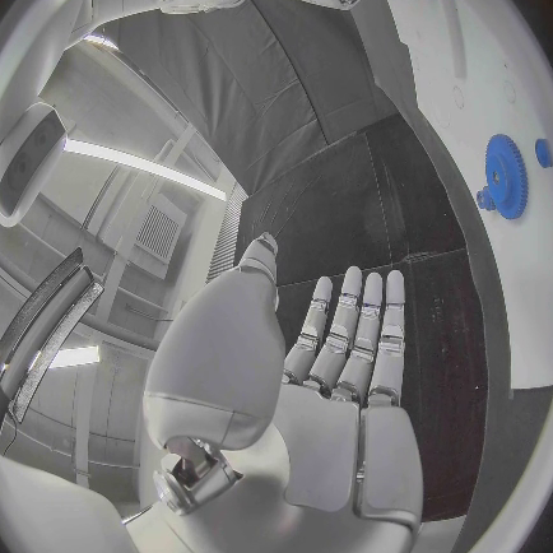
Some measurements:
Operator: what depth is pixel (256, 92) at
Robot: About 815 millimetres.
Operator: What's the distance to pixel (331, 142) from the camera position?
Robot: About 958 millimetres.
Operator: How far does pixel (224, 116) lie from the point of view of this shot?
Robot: About 940 millimetres.
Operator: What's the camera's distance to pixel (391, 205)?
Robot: About 645 millimetres.
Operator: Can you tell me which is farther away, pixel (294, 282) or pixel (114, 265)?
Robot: Pixel (114, 265).
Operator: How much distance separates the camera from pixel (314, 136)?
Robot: About 965 millimetres.
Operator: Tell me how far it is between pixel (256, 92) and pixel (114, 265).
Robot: About 1649 millimetres.
